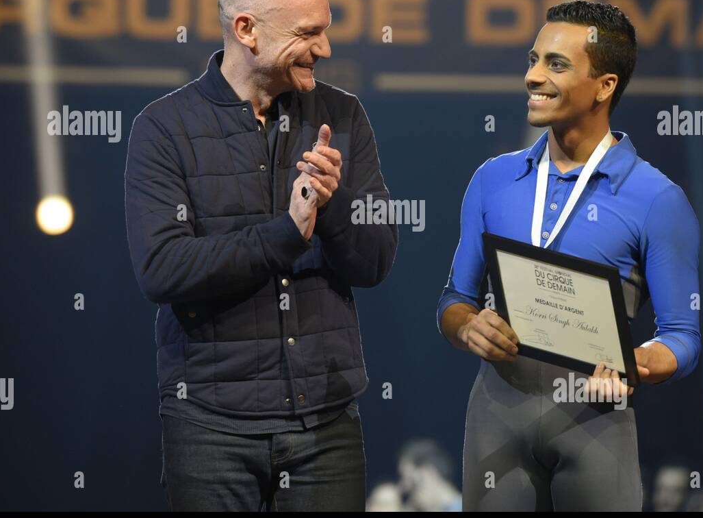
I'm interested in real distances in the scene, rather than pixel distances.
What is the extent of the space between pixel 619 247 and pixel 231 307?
1.02 meters

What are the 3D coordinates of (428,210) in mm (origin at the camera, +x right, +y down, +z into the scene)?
(298, -188, 3964)

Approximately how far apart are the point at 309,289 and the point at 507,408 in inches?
24.5

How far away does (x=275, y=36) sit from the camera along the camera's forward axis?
2.57 m

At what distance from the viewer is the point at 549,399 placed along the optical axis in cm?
270

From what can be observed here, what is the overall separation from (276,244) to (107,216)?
1.74 m

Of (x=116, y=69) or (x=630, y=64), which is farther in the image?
(x=116, y=69)

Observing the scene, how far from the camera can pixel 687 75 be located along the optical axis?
399 cm

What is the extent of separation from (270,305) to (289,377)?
18 cm

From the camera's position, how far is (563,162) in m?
2.83

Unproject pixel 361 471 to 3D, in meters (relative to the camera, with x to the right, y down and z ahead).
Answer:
(0.02, 0.53, 2.62)

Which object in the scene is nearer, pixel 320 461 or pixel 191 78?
pixel 320 461

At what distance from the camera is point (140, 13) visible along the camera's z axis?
3.94 metres

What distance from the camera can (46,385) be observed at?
3939 millimetres

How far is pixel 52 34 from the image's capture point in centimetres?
393

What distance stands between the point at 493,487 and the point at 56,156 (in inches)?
85.5

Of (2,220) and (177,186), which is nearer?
(177,186)

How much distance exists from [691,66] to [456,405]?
1.61 meters

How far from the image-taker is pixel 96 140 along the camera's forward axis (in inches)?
156

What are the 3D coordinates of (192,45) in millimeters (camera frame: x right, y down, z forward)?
(-605, -813, 3949)

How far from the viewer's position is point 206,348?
254 centimetres
